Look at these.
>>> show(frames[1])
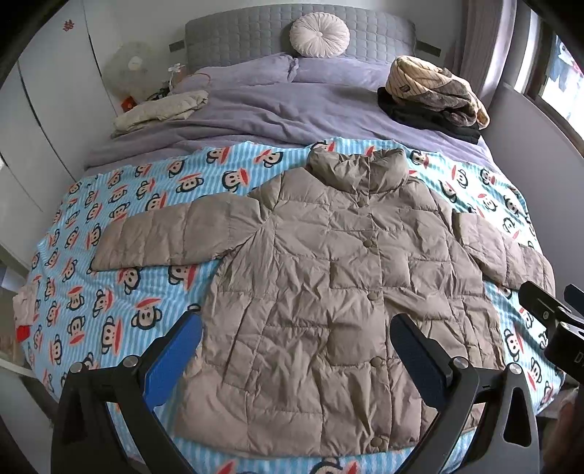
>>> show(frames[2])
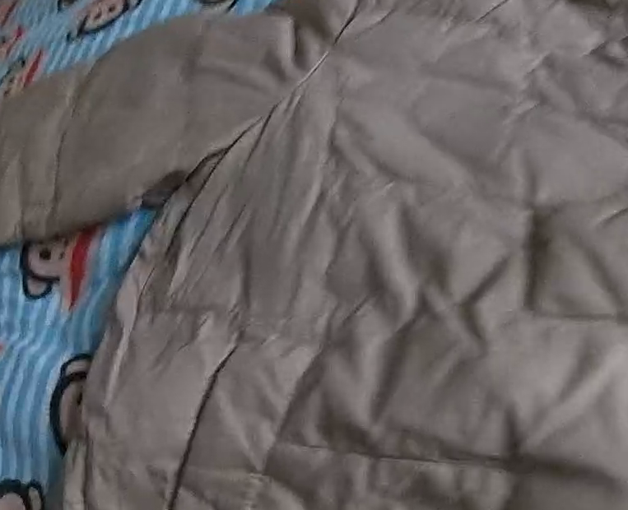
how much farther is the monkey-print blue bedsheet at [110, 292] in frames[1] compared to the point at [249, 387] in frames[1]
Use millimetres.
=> 107
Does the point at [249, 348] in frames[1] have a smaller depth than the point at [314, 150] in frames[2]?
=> nope
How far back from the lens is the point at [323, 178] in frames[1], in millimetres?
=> 462
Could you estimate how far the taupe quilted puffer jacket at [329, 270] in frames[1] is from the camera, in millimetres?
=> 364
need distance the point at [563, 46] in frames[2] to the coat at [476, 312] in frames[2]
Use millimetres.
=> 182
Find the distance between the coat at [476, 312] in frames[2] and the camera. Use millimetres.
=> 194
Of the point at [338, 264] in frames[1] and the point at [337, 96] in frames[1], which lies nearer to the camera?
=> point at [338, 264] in frames[1]
